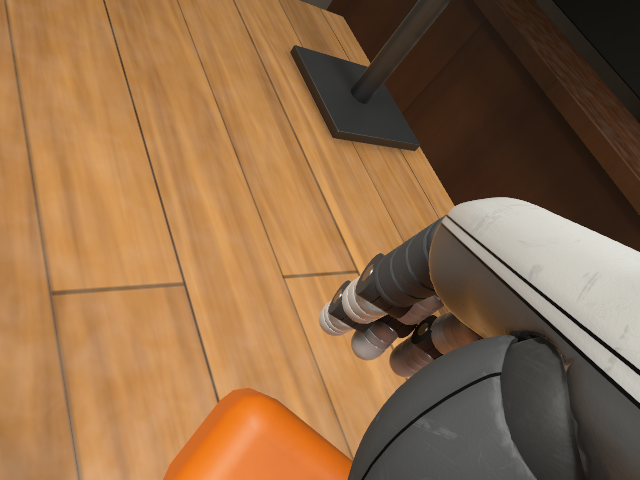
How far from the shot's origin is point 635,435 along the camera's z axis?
7.4 centimetres

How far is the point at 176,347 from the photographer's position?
0.53 m

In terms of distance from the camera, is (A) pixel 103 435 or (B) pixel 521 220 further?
(A) pixel 103 435

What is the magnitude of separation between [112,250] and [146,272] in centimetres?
4.4

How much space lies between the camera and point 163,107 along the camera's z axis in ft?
2.41

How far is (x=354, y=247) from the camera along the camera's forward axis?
2.599ft

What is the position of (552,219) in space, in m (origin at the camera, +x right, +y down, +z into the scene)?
(0.061, -0.005, 0.131)

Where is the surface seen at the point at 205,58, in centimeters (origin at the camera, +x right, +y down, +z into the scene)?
(-19.7, -31.3, 86.4)

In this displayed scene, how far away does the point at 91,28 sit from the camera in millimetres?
748

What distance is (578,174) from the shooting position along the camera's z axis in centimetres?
170.4

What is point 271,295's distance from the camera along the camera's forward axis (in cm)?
64.5

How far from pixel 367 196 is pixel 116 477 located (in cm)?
60.0

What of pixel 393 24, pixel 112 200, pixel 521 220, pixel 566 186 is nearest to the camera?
pixel 521 220

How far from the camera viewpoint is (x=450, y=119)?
2097 mm

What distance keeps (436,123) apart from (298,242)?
5.251 feet

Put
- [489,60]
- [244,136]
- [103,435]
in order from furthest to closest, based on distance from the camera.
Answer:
[489,60] → [244,136] → [103,435]

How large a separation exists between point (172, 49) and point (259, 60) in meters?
0.18

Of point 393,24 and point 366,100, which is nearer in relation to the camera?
point 366,100

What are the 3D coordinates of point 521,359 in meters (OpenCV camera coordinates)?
(0.040, 0.023, 0.099)

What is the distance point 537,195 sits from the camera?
5.951 feet

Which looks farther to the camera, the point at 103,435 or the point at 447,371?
the point at 103,435

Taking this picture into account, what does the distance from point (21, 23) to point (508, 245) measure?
77.1 cm

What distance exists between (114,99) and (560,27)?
3.02 meters
